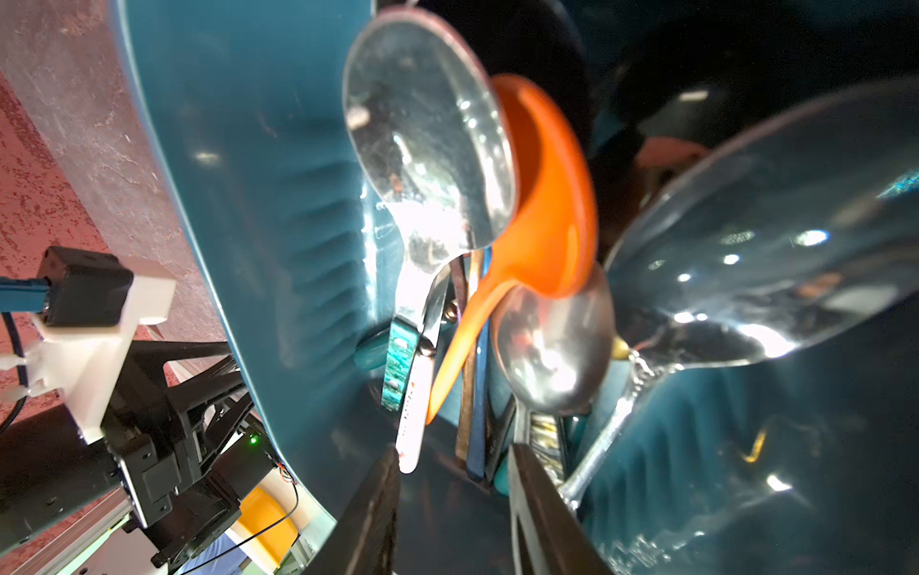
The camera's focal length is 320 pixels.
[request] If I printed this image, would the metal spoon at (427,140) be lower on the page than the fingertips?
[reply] no
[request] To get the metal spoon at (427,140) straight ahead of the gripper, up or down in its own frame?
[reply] up
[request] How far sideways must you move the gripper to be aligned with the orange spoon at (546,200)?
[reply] right: 1.9 centimetres
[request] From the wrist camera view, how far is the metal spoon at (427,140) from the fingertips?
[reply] 8.3 centimetres
